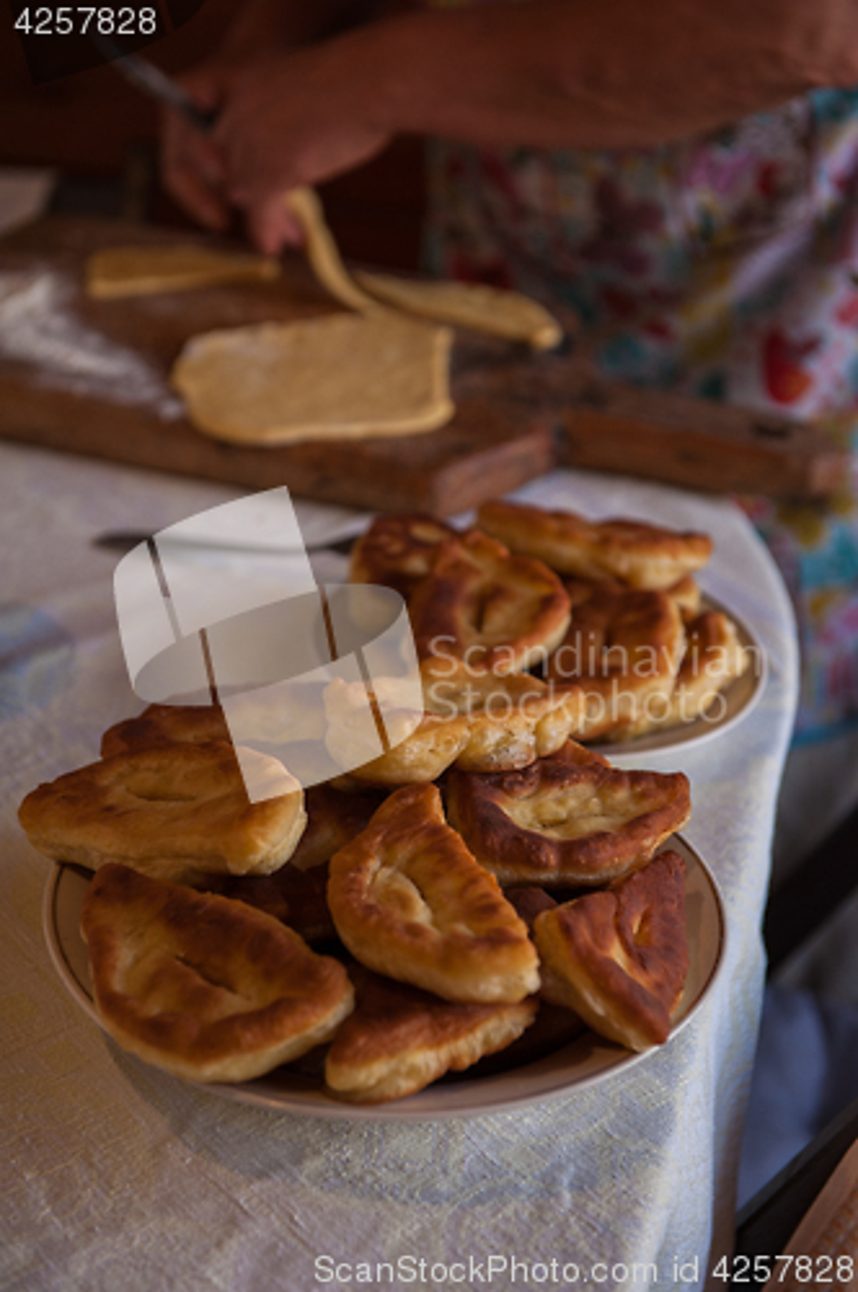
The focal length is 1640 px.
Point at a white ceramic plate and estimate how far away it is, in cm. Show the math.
Position in the image: (448, 1091)
Edge pixels: (71, 993), (680, 1024)
Apparent size = √((680 − 71)² + (1024 − 993)²) = 610 px
Real size ≈ 21.1 cm
Depth = focal length × real size / apparent size = 1640 × 21.1 / 610 = 56.7 cm
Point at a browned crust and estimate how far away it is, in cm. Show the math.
Position in the image: (166, 815)
Edge pixels: (19, 812), (306, 817)
Apparent size = √((306 − 19)² + (817 − 812)²) = 287 px
Real size ≈ 11.0 cm
Depth = focal length × real size / apparent size = 1640 × 11.0 / 287 = 62.9 cm
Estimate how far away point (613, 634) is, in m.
0.81
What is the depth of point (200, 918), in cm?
58.4
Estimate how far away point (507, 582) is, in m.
0.83
